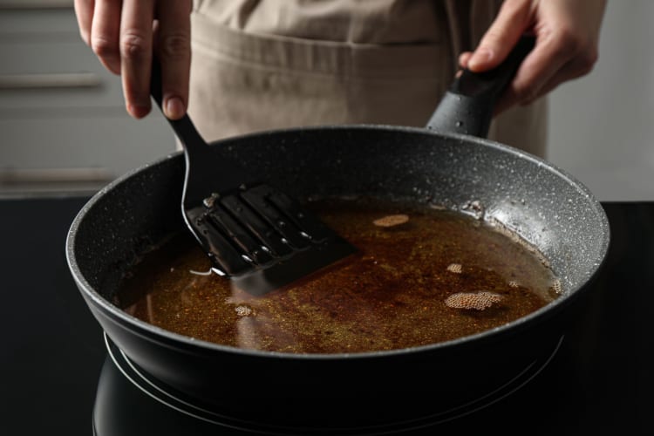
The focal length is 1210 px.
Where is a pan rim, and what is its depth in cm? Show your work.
Location: (401, 351)
Edges: (74, 277), (610, 238)
Apparent size = √((610 − 74)² + (277 − 238)²) = 537 px
Actual size ≈ 23.6 cm
Depth = focal length × actual size ÷ apparent size = 1210 × 23.6 ÷ 537 = 53.2 cm
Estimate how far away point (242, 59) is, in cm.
86.7
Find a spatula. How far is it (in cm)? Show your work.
Location: (248, 218)
Edges: (150, 84), (307, 275)
Apparent size = √((307 − 150)² + (275 − 84)²) = 247 px
Actual size ≈ 14.3 cm
Depth = focal length × actual size ÷ apparent size = 1210 × 14.3 ÷ 247 = 70.1 cm
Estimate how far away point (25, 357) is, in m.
0.603
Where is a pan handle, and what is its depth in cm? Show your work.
Location: (477, 95)
Edges: (437, 131), (534, 38)
Apparent size = √((534 − 437)² + (131 − 38)²) = 134 px
Actual size ≈ 8.3 cm
Depth = focal length × actual size ÷ apparent size = 1210 × 8.3 ÷ 134 = 74.9 cm
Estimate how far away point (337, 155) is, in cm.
76.8
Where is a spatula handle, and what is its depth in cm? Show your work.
Location: (180, 124)
Edges: (153, 57), (199, 153)
Apparent size = √((199 − 153)² + (153 − 57)²) = 106 px
Actual size ≈ 6.1 cm
Depth = focal length × actual size ÷ apparent size = 1210 × 6.1 ÷ 106 = 69.6 cm
